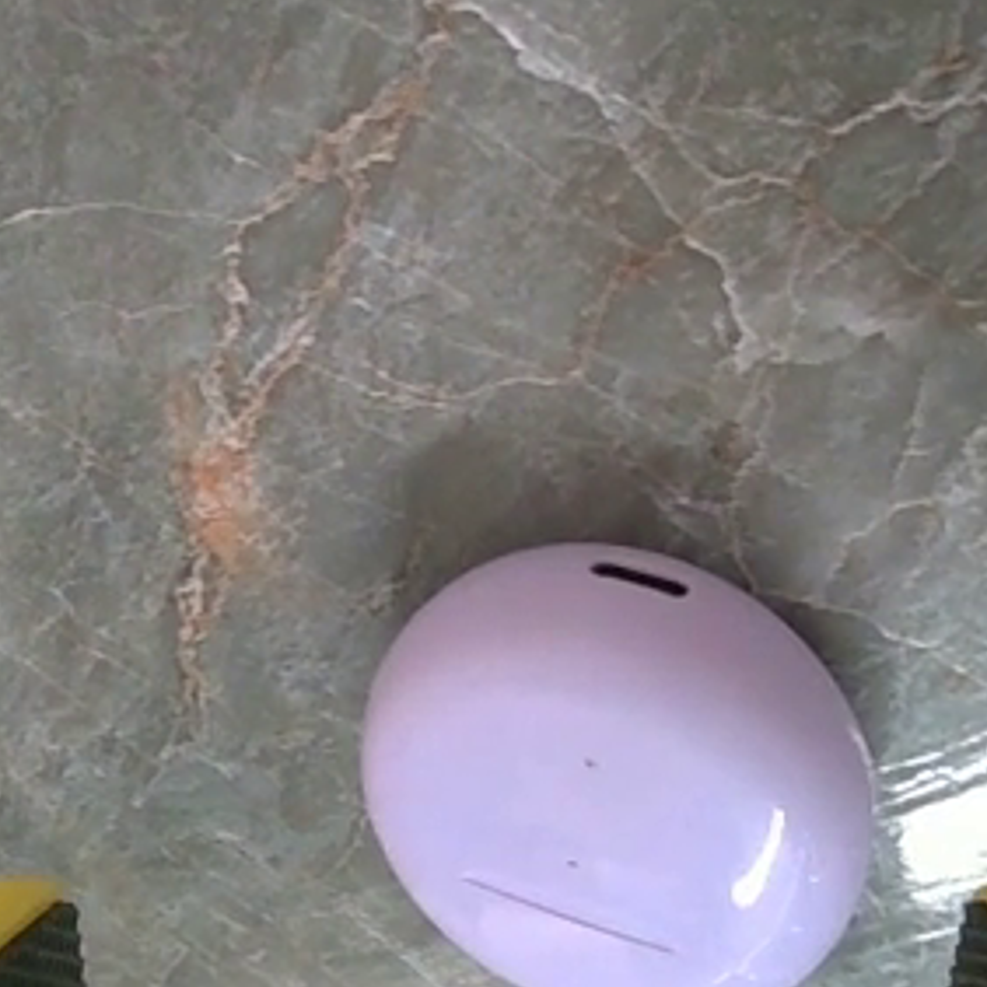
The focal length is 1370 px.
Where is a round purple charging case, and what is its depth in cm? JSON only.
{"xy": [617, 782], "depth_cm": 11.7}
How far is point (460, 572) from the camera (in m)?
0.141
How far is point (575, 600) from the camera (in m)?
0.119
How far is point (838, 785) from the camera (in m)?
0.117
